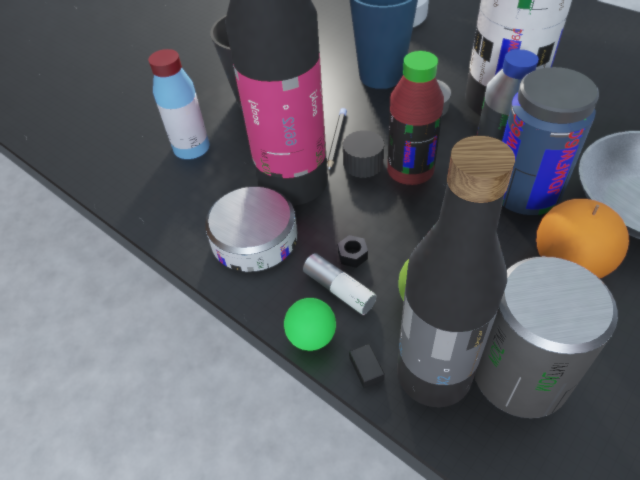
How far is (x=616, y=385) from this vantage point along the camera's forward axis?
42.6 cm

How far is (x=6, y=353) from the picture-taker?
1.362m

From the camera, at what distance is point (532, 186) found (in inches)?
19.91

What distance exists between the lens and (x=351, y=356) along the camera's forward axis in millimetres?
442

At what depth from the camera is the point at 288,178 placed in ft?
1.768

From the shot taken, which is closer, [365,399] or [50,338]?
[365,399]

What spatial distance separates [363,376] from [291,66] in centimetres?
25.5

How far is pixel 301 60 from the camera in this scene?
17.62 inches

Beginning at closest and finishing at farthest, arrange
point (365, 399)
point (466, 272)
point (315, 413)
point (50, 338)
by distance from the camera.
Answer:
point (466, 272)
point (365, 399)
point (315, 413)
point (50, 338)

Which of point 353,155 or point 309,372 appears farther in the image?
point 353,155

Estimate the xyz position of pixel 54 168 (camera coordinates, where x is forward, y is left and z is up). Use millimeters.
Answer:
(628, 304, 82)

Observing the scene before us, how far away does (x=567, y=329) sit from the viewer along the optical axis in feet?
1.106

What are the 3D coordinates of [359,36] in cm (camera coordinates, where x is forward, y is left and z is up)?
(64.1, -4.6, 23.8)

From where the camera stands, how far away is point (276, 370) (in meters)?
1.289

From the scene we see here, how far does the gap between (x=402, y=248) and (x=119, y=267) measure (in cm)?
117.7

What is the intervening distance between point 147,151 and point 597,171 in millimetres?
489

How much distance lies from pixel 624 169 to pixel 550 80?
161mm
